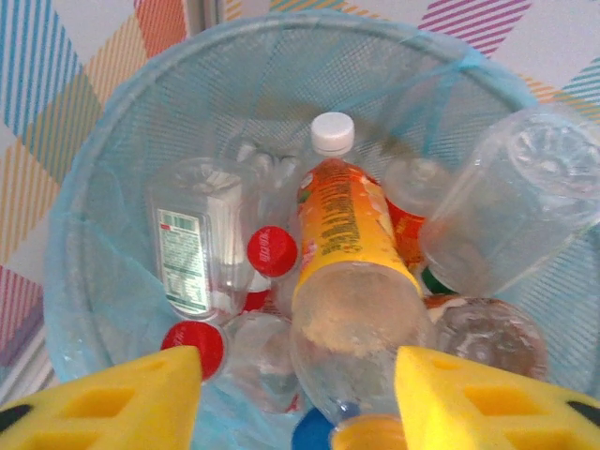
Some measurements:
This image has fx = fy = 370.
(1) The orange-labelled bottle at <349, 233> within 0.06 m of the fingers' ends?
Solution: No.
